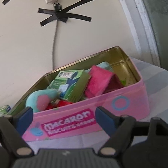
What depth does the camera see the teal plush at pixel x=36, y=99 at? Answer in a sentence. I'd estimate 30.2 centimeters.
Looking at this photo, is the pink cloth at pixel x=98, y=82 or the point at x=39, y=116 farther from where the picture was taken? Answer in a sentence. The farther one is the pink cloth at pixel x=98, y=82.
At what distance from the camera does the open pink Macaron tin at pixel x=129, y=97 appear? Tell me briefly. 21.4 centimeters or so.
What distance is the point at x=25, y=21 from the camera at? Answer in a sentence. It's 47.5 centimeters away.
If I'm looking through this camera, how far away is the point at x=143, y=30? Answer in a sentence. I'd estimate 52.0 centimeters.
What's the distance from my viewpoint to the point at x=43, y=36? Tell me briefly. Approximately 50.9 centimeters.
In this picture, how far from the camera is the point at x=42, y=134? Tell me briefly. Roughly 27.1 centimeters.
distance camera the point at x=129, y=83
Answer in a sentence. The camera is 34.4 centimeters from the point at x=129, y=83.
